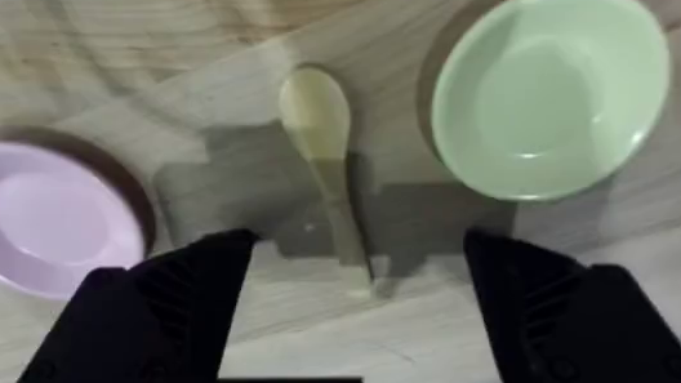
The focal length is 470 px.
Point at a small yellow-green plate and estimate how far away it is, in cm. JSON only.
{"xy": [551, 94], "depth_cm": 16.4}
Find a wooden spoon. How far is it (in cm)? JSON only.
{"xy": [316, 117], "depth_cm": 17.2}
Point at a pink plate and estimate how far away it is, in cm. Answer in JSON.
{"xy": [38, 221], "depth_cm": 19.3}
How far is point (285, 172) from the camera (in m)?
0.188
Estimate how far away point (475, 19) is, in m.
0.155
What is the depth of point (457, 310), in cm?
23.5
